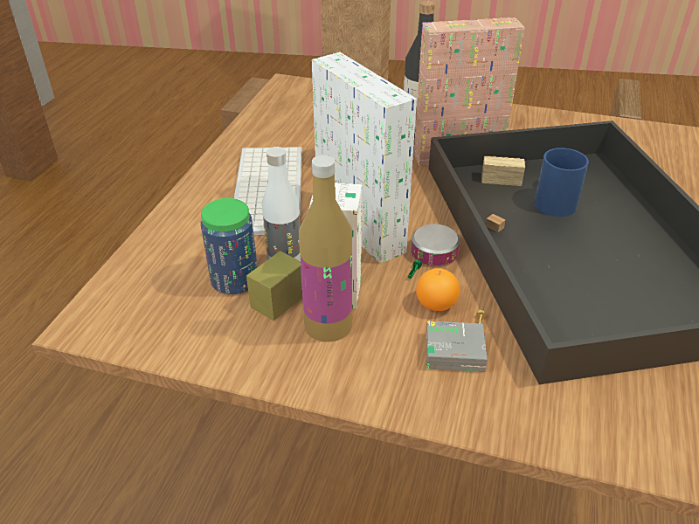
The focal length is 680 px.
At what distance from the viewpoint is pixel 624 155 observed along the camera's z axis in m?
1.405

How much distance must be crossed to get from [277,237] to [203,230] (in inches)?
4.77

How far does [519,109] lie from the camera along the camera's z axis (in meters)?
1.651

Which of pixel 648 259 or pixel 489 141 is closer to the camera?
pixel 648 259

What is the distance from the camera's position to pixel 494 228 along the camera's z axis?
1.266 metres

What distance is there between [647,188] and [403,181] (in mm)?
544

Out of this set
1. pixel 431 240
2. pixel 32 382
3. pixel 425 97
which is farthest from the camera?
pixel 32 382

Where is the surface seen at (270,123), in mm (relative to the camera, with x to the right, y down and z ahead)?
(-186, -325, 1598)

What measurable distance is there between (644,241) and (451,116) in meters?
0.444

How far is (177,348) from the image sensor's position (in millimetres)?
1044

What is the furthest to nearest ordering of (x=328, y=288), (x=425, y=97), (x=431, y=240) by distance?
(x=425, y=97), (x=431, y=240), (x=328, y=288)

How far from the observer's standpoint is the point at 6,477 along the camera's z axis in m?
1.916

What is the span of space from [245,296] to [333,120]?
13.11 inches

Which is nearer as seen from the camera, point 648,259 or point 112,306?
point 112,306

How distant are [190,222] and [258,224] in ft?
0.457

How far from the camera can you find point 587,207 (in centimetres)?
132.7

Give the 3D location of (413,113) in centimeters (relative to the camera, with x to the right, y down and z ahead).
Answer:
(9.9, -22.8, 104.6)

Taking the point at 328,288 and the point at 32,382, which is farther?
the point at 32,382

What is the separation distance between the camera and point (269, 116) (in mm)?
1625

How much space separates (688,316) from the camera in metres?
1.091

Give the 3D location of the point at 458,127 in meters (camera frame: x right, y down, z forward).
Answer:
(0.224, -0.278, 1.403)

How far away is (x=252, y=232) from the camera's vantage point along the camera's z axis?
42.95 inches

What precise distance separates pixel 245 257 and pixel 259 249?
0.139 metres
